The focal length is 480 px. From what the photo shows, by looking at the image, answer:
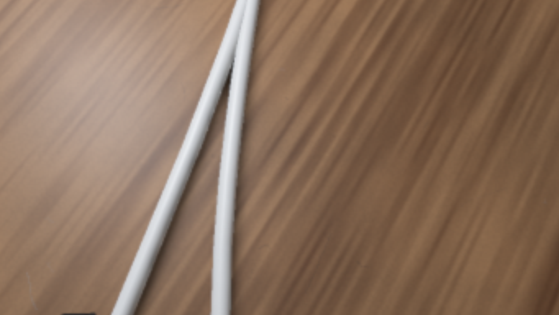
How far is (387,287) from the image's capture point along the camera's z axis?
0.14m

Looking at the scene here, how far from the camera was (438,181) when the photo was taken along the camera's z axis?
0.15m

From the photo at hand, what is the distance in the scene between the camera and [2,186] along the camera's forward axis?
14.8 cm

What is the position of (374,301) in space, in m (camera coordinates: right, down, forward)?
(0.028, 0.042, 0.140)

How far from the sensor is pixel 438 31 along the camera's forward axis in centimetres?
17.5

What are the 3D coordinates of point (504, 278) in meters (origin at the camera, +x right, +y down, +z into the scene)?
(0.068, 0.037, 0.144)

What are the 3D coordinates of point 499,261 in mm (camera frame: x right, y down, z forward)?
(67, 32, 145)

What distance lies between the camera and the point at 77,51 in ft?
0.54

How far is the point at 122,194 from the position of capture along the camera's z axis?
0.486 feet

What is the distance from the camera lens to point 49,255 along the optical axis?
0.14 meters

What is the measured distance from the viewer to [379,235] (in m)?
0.15

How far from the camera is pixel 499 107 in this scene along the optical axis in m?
0.17
